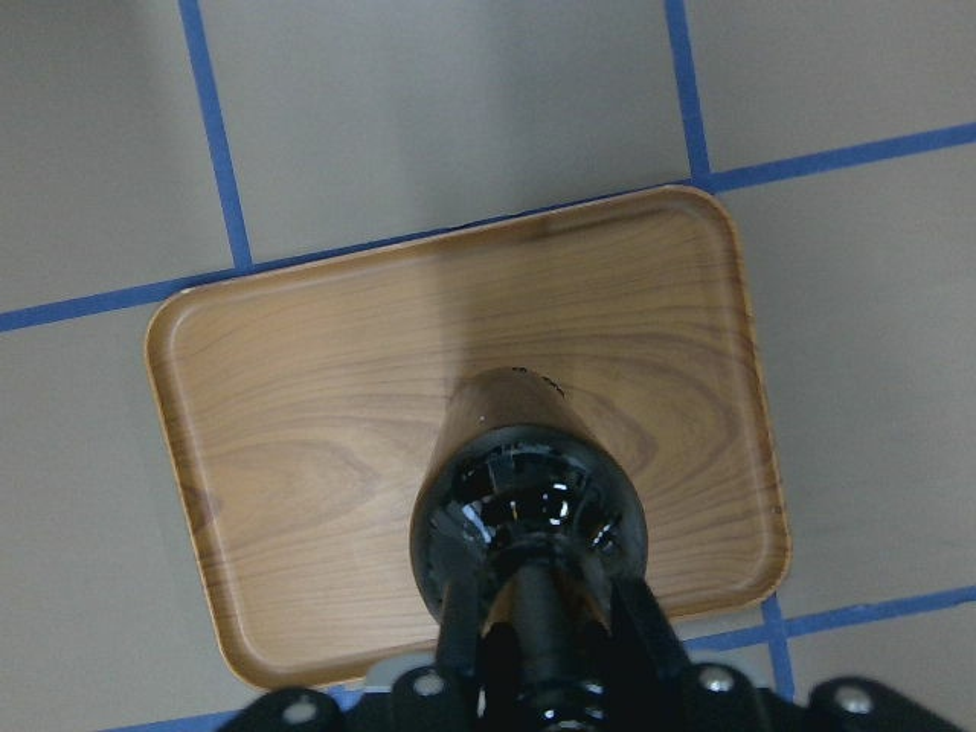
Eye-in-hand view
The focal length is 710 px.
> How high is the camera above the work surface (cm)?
The camera is at 37.4 cm.
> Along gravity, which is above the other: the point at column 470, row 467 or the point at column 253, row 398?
It's the point at column 470, row 467.
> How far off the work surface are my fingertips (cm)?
The drop is 21.9 cm.
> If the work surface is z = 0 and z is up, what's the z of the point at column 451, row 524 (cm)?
It's 18.2 cm up.
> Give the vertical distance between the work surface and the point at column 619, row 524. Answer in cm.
Its height is 17.6 cm.
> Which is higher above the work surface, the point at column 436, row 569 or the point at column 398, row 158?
It's the point at column 436, row 569.
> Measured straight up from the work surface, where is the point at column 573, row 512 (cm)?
It's 18.6 cm up.
